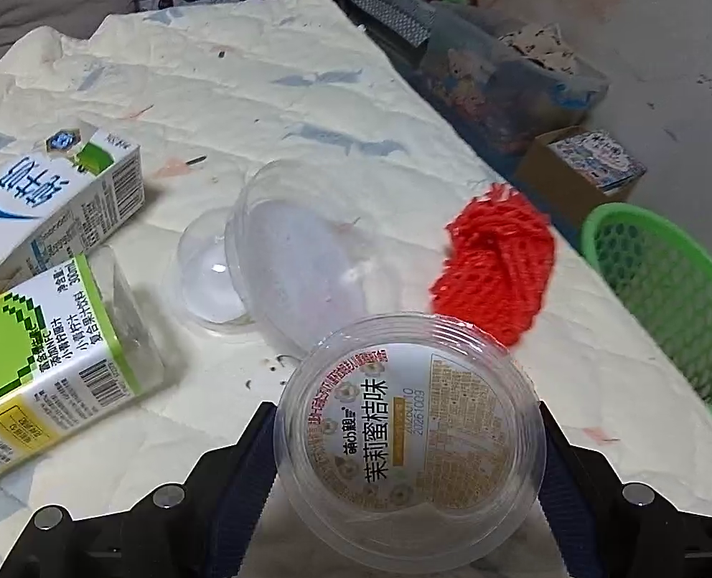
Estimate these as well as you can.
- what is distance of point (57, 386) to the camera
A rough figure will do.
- Looks like 12 centimetres.
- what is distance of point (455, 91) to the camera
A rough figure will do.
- Looks like 102 centimetres.
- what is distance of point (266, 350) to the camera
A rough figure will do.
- Looks like 19 centimetres.
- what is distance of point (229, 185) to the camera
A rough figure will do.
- Looks like 26 centimetres.
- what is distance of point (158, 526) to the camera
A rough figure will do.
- Looks like 7 centimetres.
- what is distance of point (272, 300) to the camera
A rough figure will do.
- Looks like 18 centimetres.
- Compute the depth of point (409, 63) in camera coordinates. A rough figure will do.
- 121 centimetres from the camera.
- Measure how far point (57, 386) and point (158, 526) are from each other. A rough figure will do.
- Close to 9 centimetres.
